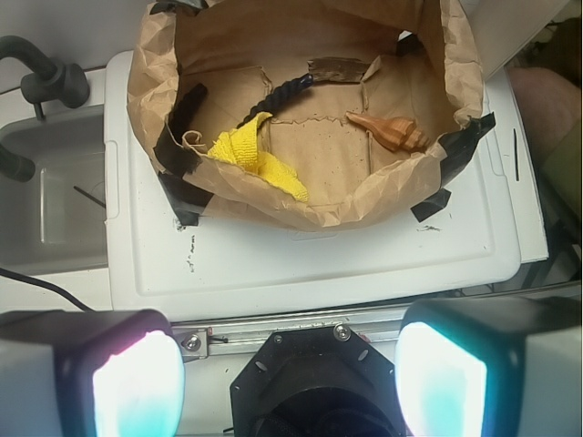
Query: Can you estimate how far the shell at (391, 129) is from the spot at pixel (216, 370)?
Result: 11.2 inches.
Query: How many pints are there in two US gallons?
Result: There are 16 US pints in two US gallons.
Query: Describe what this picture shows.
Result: Seen from above between two glowing gripper fingers, an open brown paper bag with black tape on it holds a yellow cloth, a dark twisted object and an orange-brown shell, with a grey sink and tap off to the left.
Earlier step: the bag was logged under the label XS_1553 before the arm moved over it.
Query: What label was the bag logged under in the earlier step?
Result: The bag was logged under the label XS_1553.
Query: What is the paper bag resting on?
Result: The paper bag is resting on a white plastic lid or board.
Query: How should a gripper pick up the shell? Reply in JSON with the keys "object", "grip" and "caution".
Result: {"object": "shell", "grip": "close gently around the wider part of the body", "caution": "use light force, since the thin pointed end could chip"}
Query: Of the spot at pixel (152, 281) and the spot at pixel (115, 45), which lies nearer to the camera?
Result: The spot at pixel (152, 281).
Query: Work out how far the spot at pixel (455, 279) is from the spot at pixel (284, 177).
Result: 7.8 inches.
